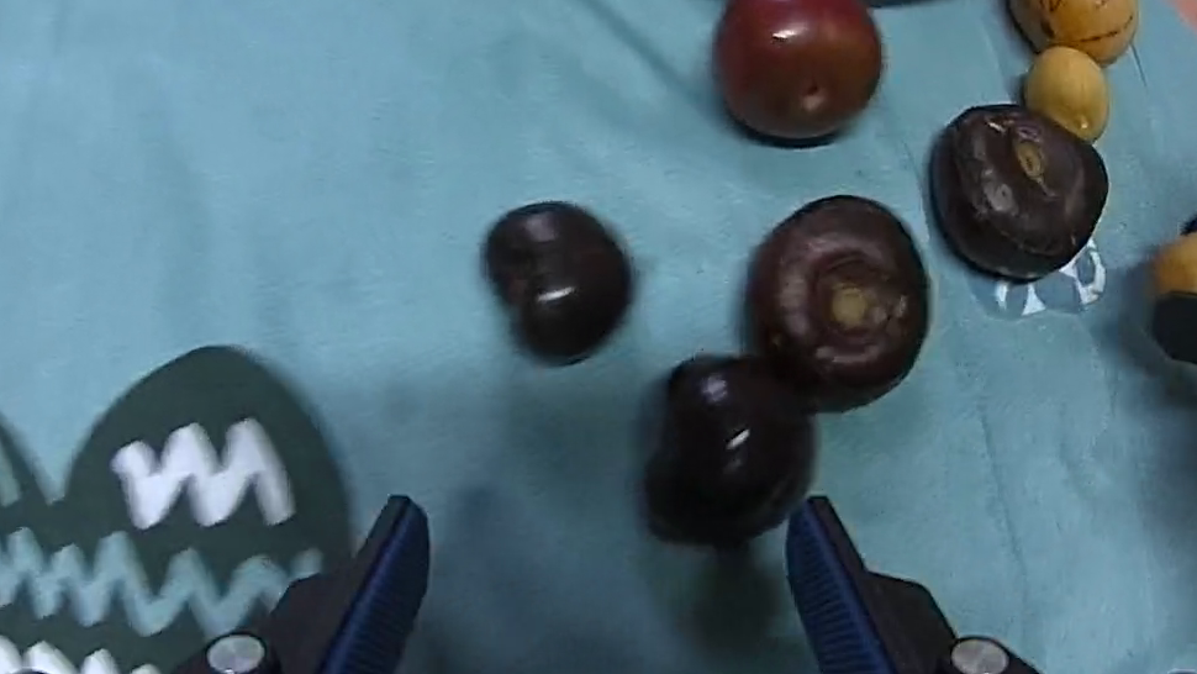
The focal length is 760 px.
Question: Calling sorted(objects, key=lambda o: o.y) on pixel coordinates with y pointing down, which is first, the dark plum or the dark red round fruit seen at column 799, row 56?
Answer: the dark red round fruit

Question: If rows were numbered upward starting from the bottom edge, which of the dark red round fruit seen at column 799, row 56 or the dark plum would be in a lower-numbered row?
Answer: the dark plum

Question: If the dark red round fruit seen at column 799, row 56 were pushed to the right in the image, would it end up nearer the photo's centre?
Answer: no

